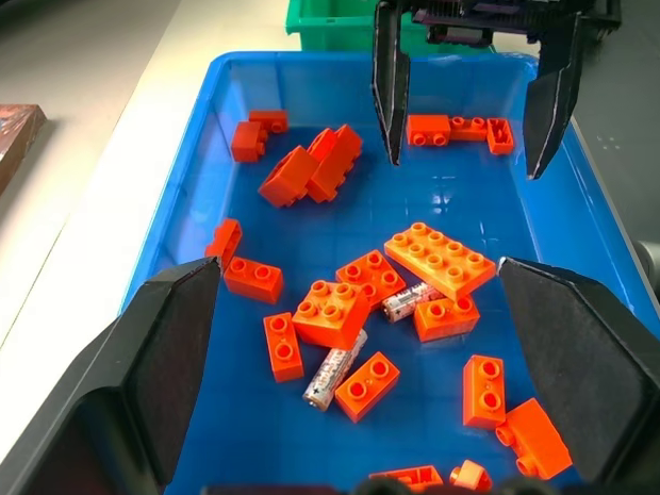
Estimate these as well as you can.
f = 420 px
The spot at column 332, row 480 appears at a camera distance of 19 centimeters.
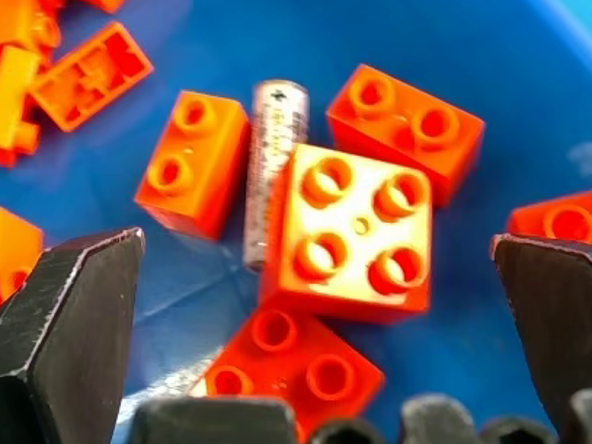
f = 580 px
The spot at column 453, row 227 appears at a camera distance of 13 centimeters.
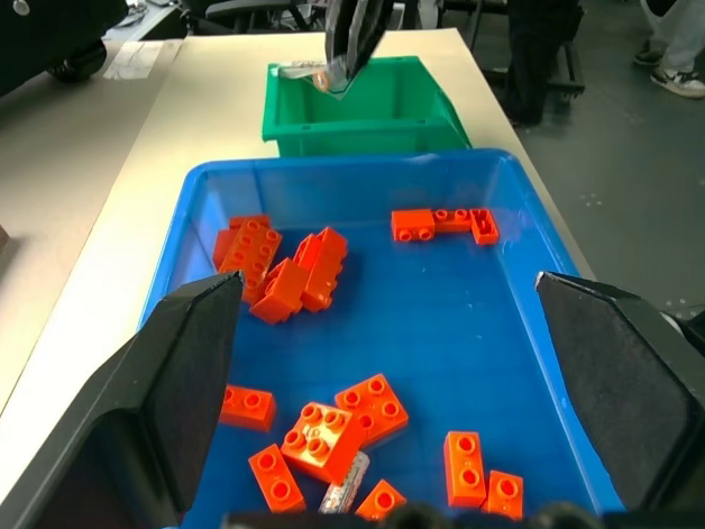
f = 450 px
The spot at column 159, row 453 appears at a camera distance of 6 centimeters.
